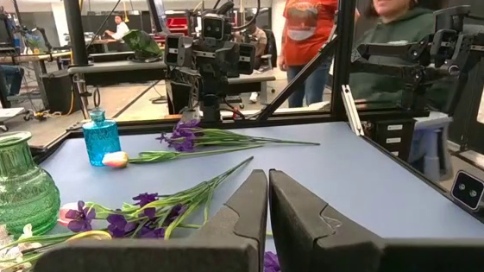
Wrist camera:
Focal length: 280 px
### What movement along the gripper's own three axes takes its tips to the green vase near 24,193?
left by 286 mm, then down by 137 mm, then forward by 204 mm

